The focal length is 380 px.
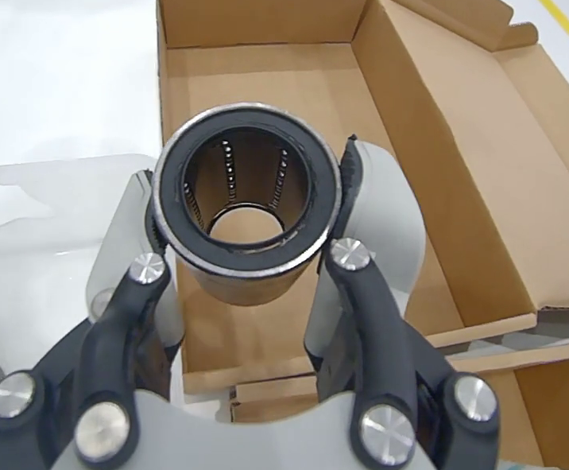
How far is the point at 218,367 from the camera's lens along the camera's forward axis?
0.261 metres

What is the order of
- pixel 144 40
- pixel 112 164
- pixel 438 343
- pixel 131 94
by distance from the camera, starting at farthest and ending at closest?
pixel 144 40
pixel 131 94
pixel 438 343
pixel 112 164

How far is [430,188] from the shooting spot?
31.1 centimetres

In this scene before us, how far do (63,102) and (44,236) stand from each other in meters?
0.143

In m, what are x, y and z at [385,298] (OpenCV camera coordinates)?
(0.021, 0.013, 0.085)

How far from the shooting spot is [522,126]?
0.374 meters

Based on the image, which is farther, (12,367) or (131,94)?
(131,94)

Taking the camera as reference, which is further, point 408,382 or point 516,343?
point 516,343

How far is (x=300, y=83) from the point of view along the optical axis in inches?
14.30

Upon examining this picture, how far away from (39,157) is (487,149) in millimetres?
366

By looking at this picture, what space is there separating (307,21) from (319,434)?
385mm

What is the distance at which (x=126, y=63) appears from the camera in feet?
1.137

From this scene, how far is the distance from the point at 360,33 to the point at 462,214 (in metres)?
0.224

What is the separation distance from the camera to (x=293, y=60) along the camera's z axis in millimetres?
372

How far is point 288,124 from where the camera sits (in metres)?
0.112

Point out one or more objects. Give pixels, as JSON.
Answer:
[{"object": "bearing", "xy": [247, 202]}]

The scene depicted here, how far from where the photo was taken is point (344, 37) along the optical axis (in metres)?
0.387

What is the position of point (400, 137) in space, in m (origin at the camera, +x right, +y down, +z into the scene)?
(0.102, -0.087, 0.339)
